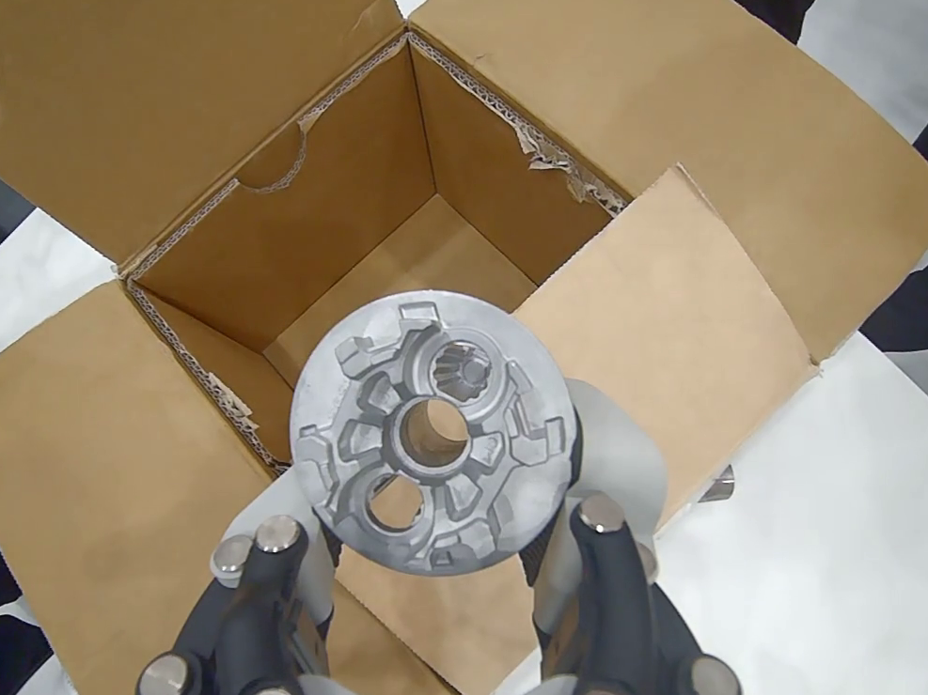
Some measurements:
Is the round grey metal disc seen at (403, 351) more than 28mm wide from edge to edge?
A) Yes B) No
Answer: A
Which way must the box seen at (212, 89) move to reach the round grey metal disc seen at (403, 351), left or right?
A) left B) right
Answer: B
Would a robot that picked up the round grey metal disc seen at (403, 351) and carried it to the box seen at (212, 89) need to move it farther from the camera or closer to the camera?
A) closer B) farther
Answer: B
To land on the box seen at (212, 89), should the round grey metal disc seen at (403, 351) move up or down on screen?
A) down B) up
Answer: B
